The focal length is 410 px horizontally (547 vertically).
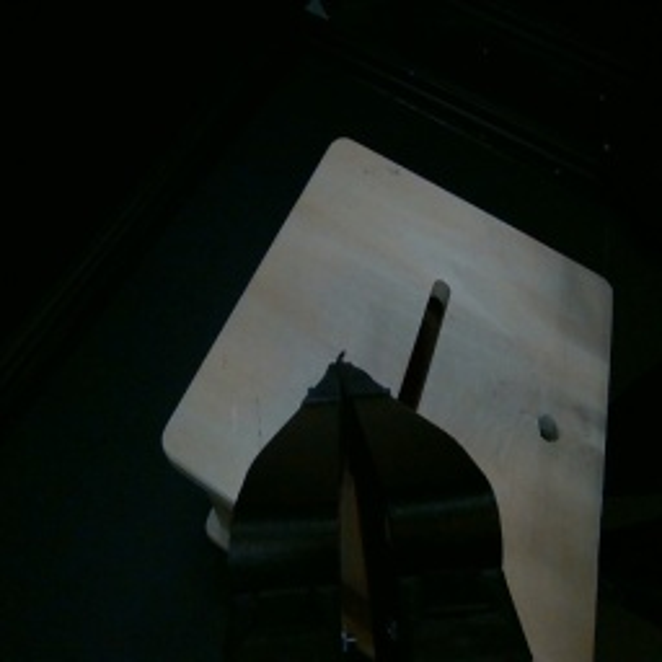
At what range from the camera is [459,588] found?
0.072 metres

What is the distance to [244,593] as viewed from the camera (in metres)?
0.070

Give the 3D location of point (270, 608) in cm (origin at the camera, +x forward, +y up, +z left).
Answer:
(7.0, -3.6, 1.1)

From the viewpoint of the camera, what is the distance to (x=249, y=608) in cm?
7.0

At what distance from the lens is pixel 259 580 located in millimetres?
70

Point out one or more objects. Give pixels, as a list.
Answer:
- pale board (389, 272)

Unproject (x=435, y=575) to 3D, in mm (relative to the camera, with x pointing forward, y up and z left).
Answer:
(72, -32, -18)

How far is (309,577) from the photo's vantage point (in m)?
0.070

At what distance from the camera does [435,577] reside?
72mm

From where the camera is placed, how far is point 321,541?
2.80 inches

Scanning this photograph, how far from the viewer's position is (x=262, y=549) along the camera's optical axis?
7.0cm
